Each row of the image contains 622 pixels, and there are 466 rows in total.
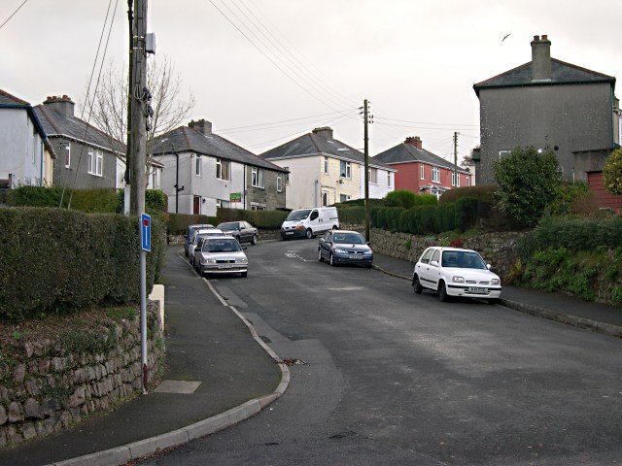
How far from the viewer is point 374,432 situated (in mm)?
8914

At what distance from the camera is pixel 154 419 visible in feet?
30.9

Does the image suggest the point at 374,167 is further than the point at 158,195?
Yes

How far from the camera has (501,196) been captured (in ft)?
96.2

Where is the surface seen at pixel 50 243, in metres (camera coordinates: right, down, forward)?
(-3.10, 0.12, 9.18)

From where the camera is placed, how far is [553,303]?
71.8 ft

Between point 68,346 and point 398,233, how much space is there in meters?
31.2

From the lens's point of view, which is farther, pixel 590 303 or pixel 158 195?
pixel 158 195

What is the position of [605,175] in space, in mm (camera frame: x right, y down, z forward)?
(9709, -1903, 25406)

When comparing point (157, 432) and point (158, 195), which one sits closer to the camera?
point (157, 432)

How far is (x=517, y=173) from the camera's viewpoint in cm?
2867

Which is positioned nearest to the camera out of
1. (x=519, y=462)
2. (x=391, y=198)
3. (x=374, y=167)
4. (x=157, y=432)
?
(x=519, y=462)

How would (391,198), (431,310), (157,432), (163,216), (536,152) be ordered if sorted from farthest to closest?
(391,198) → (163,216) → (536,152) → (431,310) → (157,432)

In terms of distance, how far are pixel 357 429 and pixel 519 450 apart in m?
1.99

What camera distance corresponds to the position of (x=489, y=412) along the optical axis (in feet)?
31.9

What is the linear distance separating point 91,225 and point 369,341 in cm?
755

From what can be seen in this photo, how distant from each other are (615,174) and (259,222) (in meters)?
34.7

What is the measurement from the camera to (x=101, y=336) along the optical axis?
32.2ft

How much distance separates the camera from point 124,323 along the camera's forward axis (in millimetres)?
10891

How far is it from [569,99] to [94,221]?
3494cm

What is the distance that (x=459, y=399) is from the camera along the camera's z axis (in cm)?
1056

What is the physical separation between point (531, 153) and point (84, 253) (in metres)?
22.3

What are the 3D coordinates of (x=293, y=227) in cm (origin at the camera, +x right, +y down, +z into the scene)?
(-121, -36, 5191)
